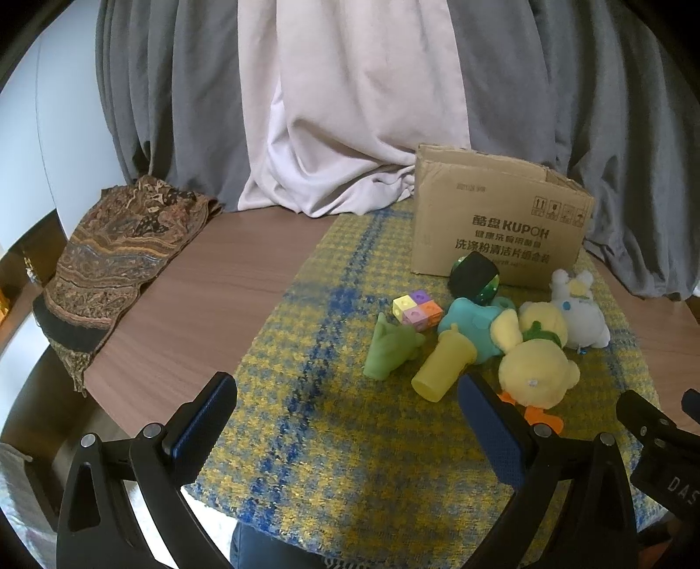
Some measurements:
The spot at (196,489) is how far from the camera? Give it in inches. Roughly 6 in.
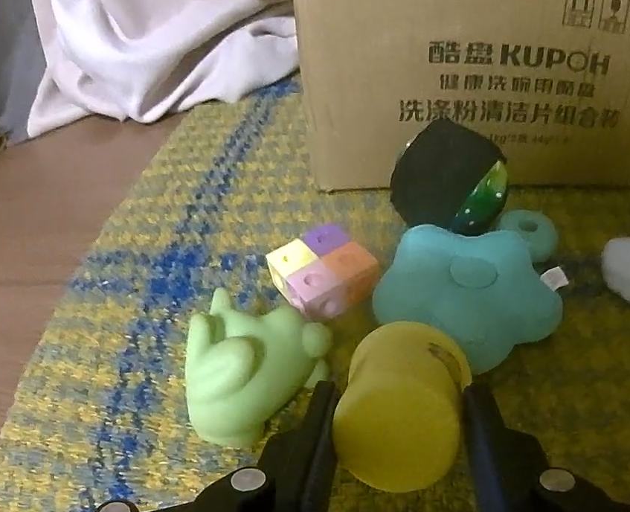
The spot at (273,346) is how far from the camera? Give it in inches. Roughly 6 in.
